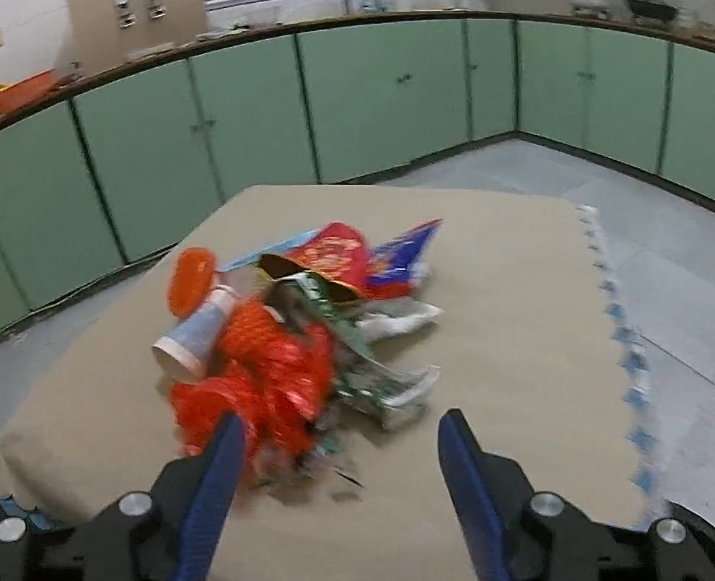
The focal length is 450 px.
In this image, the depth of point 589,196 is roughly 1.73 m.
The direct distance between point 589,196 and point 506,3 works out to 1.74 m.
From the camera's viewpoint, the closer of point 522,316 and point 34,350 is point 522,316.
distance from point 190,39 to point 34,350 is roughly 1.33 m
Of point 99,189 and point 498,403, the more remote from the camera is point 99,189.
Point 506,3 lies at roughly 2.47 m from the camera.
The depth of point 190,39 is 1.48 m.
